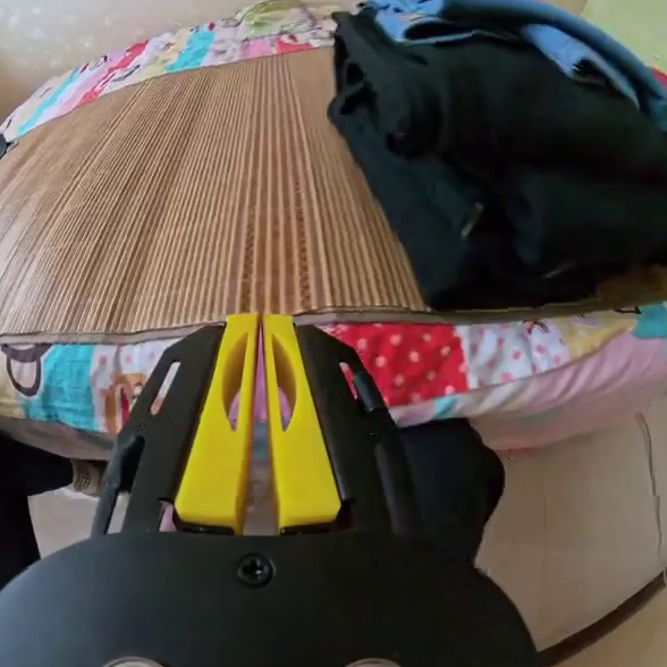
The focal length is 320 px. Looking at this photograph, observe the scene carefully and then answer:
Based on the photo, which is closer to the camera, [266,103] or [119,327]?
[119,327]

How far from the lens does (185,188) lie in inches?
13.66

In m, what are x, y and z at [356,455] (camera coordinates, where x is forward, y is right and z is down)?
(0.073, 0.006, 0.028)

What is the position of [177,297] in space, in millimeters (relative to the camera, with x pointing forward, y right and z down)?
(266, -142, -33)

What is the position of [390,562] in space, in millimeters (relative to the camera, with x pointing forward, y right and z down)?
(49, 12, 40)

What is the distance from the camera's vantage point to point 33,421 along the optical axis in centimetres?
22.5

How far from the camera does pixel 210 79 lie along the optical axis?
0.54 meters

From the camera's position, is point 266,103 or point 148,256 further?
point 266,103

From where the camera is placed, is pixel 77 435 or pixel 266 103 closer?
pixel 77 435

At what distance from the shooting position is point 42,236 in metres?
0.31

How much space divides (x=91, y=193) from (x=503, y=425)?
1.979 feet

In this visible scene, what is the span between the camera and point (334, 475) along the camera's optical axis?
68 millimetres

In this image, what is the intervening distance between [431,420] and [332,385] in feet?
0.64

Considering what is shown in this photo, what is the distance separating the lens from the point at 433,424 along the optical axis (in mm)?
265

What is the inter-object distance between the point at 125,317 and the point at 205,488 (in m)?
0.27

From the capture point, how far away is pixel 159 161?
0.38 metres

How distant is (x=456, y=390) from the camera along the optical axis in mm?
251

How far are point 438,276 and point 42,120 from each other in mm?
1198

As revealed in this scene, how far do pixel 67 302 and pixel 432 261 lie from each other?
1.203 ft

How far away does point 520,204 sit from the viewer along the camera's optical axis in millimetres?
199

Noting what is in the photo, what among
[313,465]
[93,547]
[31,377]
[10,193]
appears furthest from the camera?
[10,193]

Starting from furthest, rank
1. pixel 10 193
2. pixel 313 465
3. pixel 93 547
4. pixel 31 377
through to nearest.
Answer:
pixel 10 193, pixel 31 377, pixel 313 465, pixel 93 547

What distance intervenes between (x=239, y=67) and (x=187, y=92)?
16.0cm
